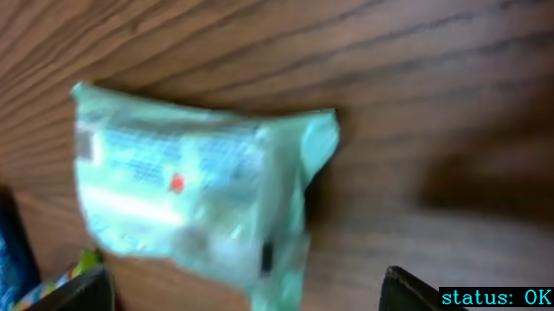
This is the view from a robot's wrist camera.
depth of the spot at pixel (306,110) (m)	0.121
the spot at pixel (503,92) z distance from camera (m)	0.093
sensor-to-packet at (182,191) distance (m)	0.117
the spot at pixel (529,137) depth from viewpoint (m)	0.094
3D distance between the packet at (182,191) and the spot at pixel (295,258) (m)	0.044
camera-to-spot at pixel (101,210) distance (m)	0.143
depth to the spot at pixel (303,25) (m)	0.111
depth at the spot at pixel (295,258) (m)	0.124
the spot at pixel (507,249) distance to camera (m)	0.106
